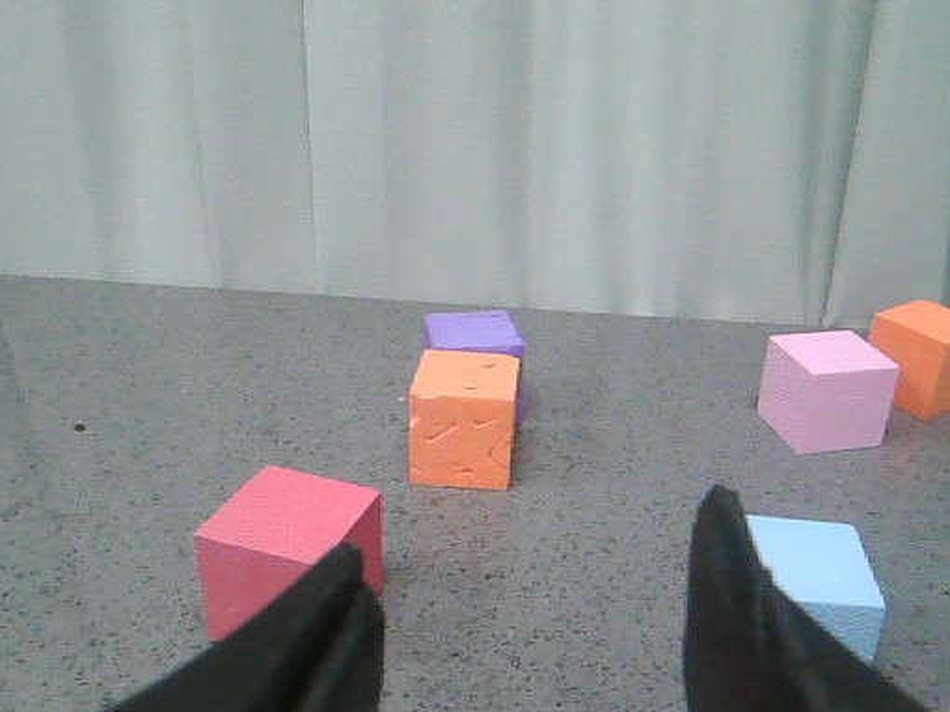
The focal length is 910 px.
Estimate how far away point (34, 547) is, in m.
0.479
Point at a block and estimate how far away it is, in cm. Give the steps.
Location: (287, 517)
Edges: (200, 565), (381, 513)
Size in the image = √((381 - 200)² + (565 - 513)²) = 188 px
True size ≈ 8.1 cm
Distance = focal length × true size / size in the image = 910 × 8.1 / 188 = 39.2 cm
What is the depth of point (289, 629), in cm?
9.1
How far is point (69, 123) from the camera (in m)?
0.751
